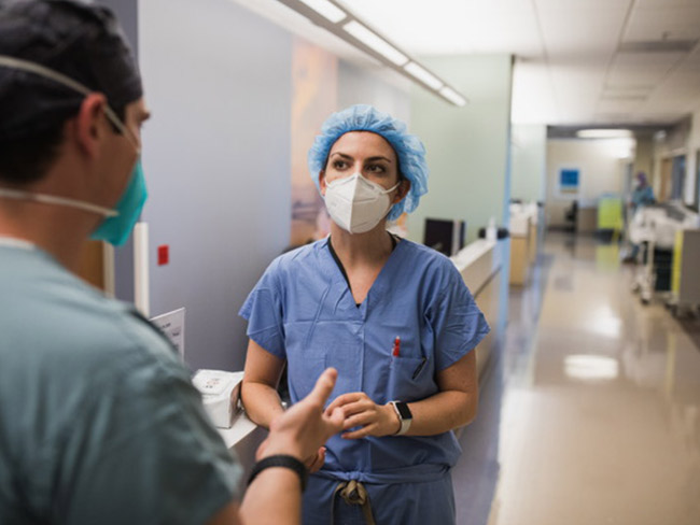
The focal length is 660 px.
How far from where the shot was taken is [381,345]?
4.87 feet

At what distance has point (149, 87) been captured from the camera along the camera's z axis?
3.81 metres

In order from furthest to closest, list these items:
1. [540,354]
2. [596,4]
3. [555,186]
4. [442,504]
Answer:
[555,186]
[540,354]
[596,4]
[442,504]

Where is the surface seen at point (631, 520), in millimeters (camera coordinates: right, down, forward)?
(1352, 1239, 3160)

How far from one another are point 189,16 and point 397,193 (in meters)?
2.98

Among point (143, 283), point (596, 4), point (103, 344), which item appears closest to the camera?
point (103, 344)

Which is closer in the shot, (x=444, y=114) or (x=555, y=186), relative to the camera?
(x=444, y=114)

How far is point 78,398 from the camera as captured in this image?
556 millimetres

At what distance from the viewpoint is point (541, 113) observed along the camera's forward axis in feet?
37.3

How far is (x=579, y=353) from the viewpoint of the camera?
6.08m

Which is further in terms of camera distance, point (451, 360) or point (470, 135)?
point (470, 135)

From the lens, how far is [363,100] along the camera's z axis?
730 cm

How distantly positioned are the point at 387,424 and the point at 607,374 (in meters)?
4.59

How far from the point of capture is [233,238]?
493 centimetres

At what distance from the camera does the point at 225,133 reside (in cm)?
470

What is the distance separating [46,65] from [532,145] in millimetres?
13438

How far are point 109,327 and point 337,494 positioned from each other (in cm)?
99

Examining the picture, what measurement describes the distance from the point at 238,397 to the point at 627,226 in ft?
50.1

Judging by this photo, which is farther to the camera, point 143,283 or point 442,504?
point 143,283

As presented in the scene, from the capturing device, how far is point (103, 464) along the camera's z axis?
556 mm

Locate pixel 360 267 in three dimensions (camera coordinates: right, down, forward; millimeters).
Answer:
(25, 12, 1616)

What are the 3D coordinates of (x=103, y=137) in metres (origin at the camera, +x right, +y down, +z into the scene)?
(-0.27, -0.14, 0.72)

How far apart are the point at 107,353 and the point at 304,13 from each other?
257 centimetres
